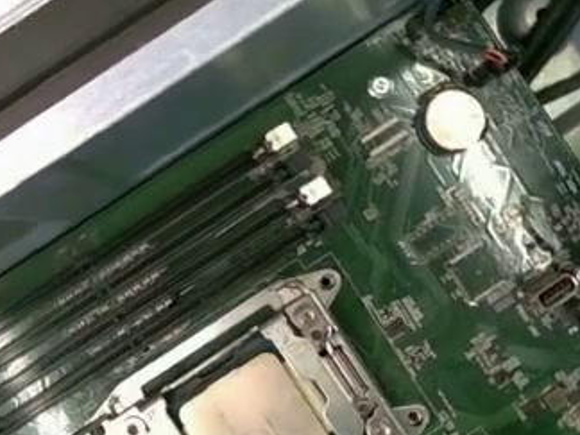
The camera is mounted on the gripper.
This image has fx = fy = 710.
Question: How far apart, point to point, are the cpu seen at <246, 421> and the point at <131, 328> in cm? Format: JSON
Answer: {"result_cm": 5.0}

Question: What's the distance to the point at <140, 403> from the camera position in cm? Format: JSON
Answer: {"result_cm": 23.7}

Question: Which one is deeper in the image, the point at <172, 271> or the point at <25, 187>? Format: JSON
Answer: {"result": "point at <172, 271>"}

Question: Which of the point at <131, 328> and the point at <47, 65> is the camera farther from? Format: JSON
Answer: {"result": "point at <131, 328>"}

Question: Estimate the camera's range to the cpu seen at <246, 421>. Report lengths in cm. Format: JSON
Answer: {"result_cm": 23.7}

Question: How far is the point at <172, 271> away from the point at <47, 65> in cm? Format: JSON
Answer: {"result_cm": 15.5}

